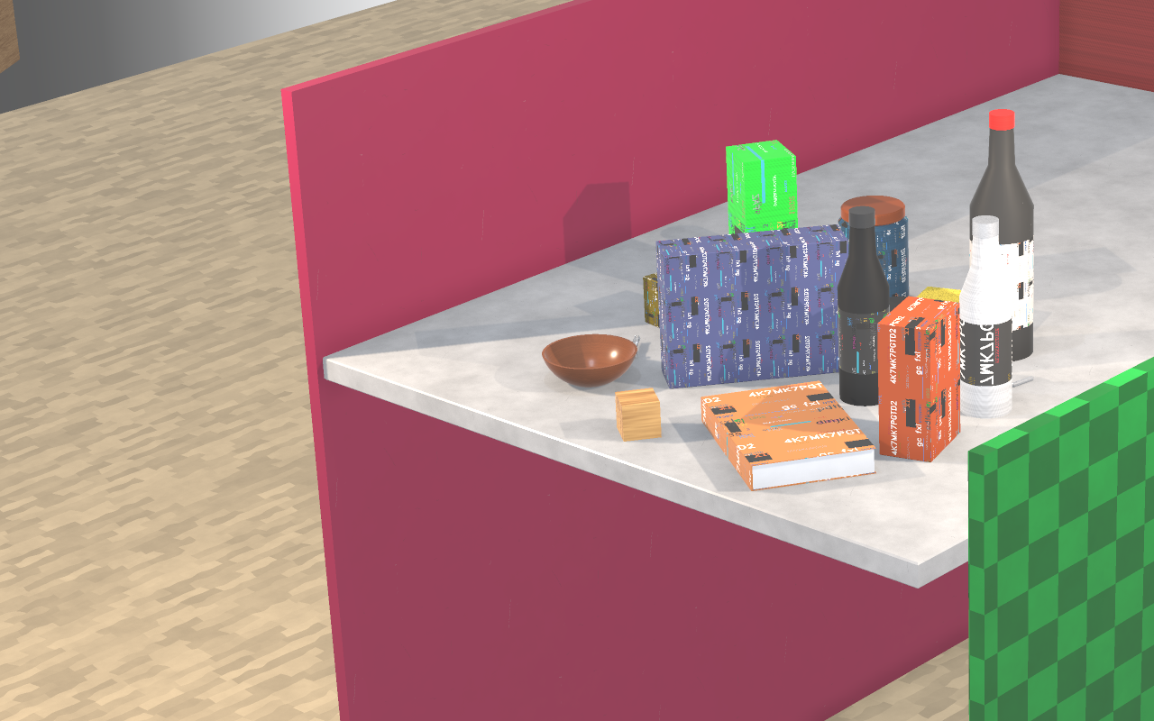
the bottle at pixel <861, 311> → the cube at pixel <638, 415> length:
0.3 m
measured distance the spot at pixel <660, 666> to the book at pixel <787, 435>:
1.1 m
far object the book at pixel <787, 435> vs the spot at pixel <576, 480>:
the spot at pixel <576, 480>
